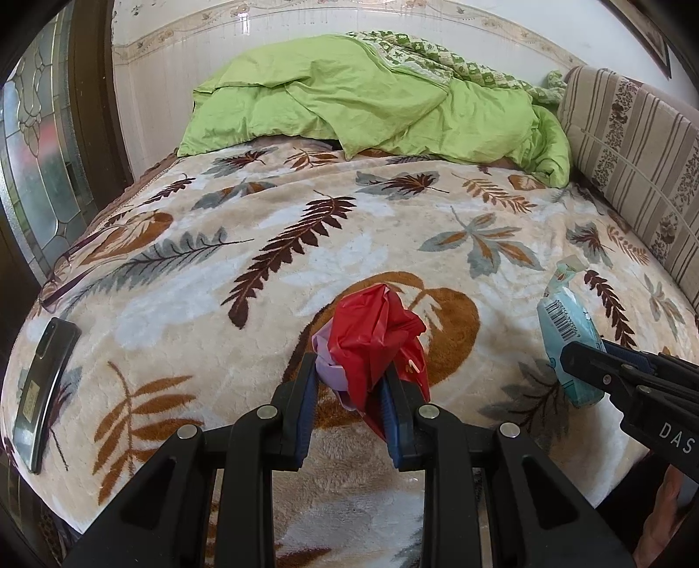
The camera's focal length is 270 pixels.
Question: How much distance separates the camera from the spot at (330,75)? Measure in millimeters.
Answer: roughly 452 mm

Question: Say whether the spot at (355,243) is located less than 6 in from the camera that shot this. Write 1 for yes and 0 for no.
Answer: 0

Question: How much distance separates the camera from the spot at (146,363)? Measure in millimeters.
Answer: roughly 148 mm

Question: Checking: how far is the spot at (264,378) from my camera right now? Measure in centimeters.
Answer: roughly 15.2 cm

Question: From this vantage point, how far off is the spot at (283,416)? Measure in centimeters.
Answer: roughly 7.5 cm

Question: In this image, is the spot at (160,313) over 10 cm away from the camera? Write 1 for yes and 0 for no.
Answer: 1

